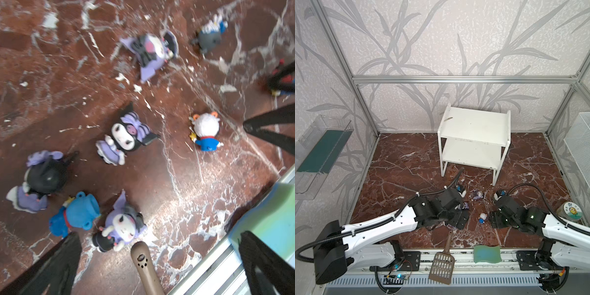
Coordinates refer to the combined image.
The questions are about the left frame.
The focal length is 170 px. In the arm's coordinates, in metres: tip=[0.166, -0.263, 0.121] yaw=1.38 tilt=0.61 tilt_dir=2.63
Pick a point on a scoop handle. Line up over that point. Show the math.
Scoop handle: at (144, 263)
Where the gripper would land: (138, 202)
Gap right in the picture ≈ 0.006 m
Gap up in the picture ≈ -0.063 m
Picture right, in the arm's axes = (cos(yaw), sin(yaw)) = (cos(1.38), sin(1.38)) = (0.190, 0.982)
Picture up, in the arm's axes = (-sin(yaw), cos(yaw)) = (-0.982, 0.190)
Move = gap right · picture right + gap up · picture up = 0.006 · (0.190, 0.982) + (-0.063) · (-0.982, 0.190) = (0.063, -0.006) m
Target = tip + move = (0.166, -0.263) + (0.063, -0.006) = (0.229, -0.269) m
Length of the move = √(0.063² + (-0.006)²) = 0.063 m
Lined up before moving (within 0.02 m)? 0.063 ≥ 0.02, so no
